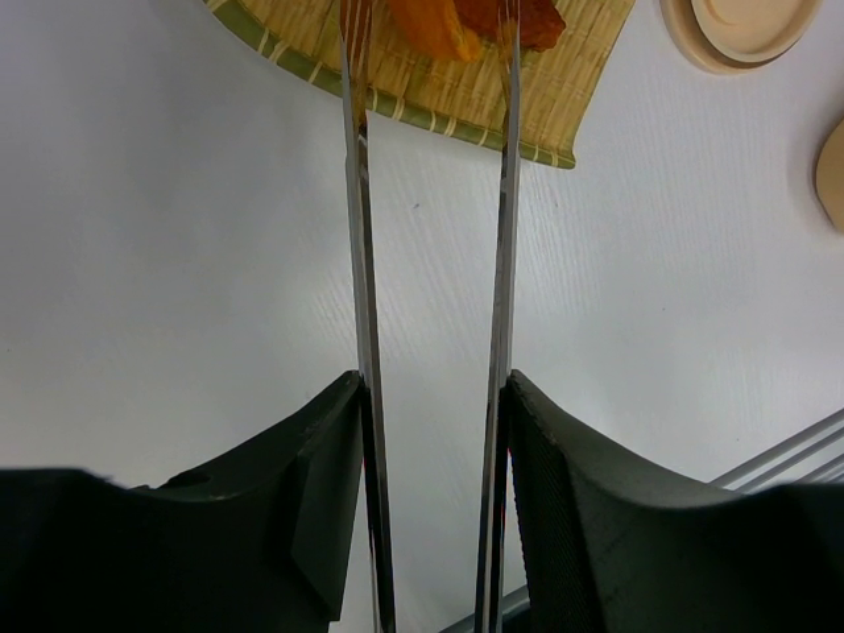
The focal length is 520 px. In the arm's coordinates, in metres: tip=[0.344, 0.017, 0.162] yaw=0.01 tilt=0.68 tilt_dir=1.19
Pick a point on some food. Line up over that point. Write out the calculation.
Food: pixel (438, 27)
Spot straight below the gripper: (359, 290)
Gap right in the picture ≈ 0.028 m
Gap up in the picture ≈ 0.118 m
Picture right, in the arm's axes = (cos(yaw), sin(yaw)) = (cos(0.01), sin(0.01)) = (1.000, 0.010)
Picture up, in the arm's axes = (-sin(yaw), cos(yaw)) = (-0.010, 1.000)
Move = gap right × picture right + gap up × picture up = 0.028 × (1.000, 0.010) + 0.118 × (-0.010, 1.000) = (0.027, 0.118) m
Goal = tip + move = (0.344, 0.017) + (0.027, 0.118) = (0.371, 0.135) m
Length of the move = √(0.027² + 0.118²) = 0.121 m
Lined up to begin with (within 0.02 m)? 0.121 ≥ 0.02, so no
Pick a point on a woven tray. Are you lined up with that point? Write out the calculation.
Woven tray: pixel (443, 98)
Spot straight below the gripper: (359, 290)
Gap right in the picture ≈ 0.041 m
Gap up in the picture ≈ 0.096 m
Picture right, in the arm's axes = (cos(yaw), sin(yaw)) = (cos(0.01), sin(0.01)) = (1.000, 0.010)
Picture up, in the arm's axes = (-sin(yaw), cos(yaw)) = (-0.010, 1.000)
Move = gap right × picture right + gap up × picture up = 0.041 × (1.000, 0.010) + 0.096 × (-0.010, 1.000) = (0.040, 0.096) m
Goal = tip + move = (0.344, 0.017) + (0.040, 0.096) = (0.384, 0.113) m
Length of the move = √(0.040² + 0.096²) = 0.104 m
Lined up (within 0.02 m)? 0.104 ≥ 0.02, so no
